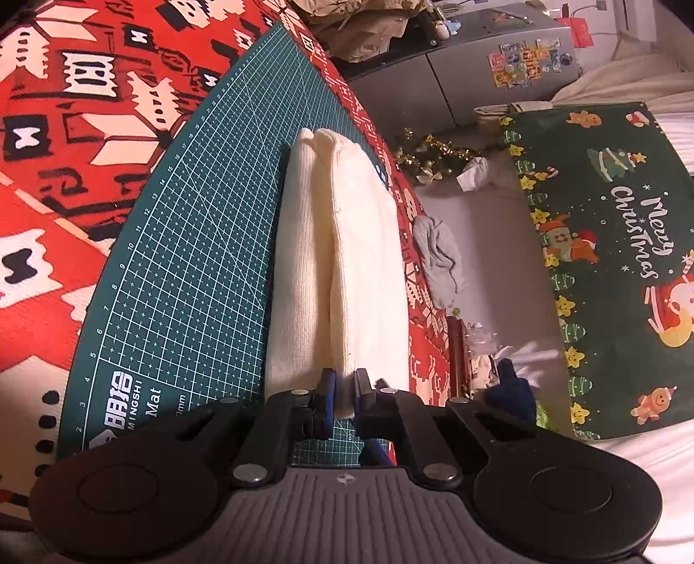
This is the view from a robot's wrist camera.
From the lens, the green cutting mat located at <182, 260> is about 14.6 centimetres away.
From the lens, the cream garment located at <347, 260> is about 18.7 centimetres away.
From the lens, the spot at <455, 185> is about 150.5 centimetres away.
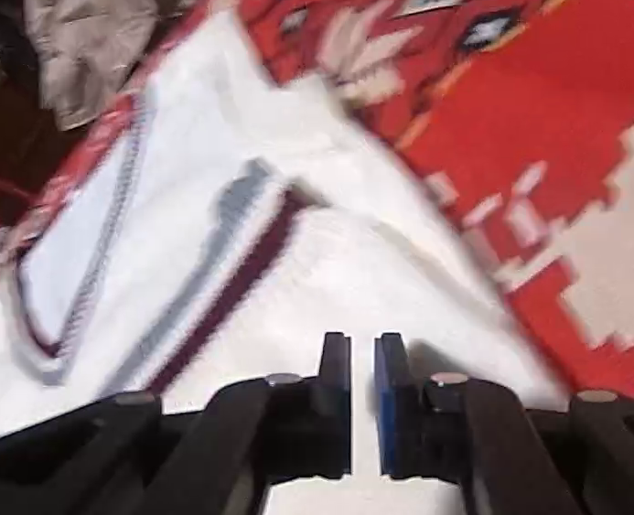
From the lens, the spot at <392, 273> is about 17.2 centimetres away.
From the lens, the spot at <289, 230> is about 21.2 centimetres away.
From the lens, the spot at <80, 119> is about 107.1 centimetres away.
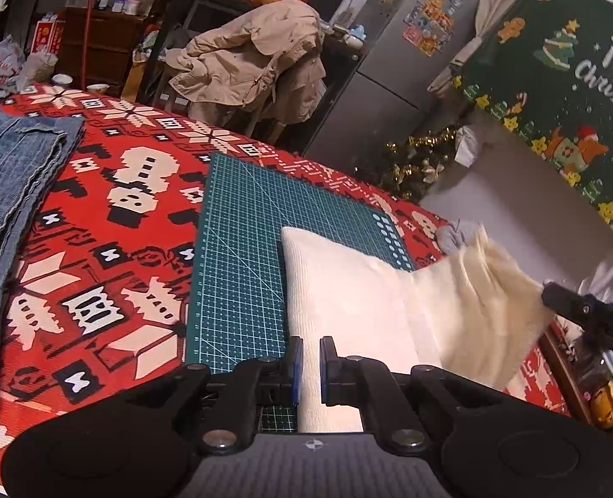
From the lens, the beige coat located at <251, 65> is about 91.3 centimetres away.
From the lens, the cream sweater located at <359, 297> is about 28.1 centimetres away.
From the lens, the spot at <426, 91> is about 151.2 centimetres away.
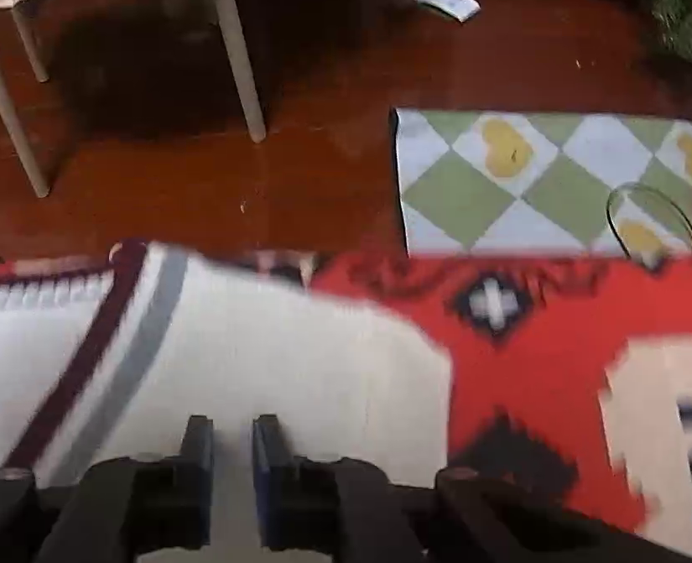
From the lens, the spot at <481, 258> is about 20.6 centimetres away.
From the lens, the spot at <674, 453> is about 16.6 centimetres away.
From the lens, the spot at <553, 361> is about 18.4 centimetres away.
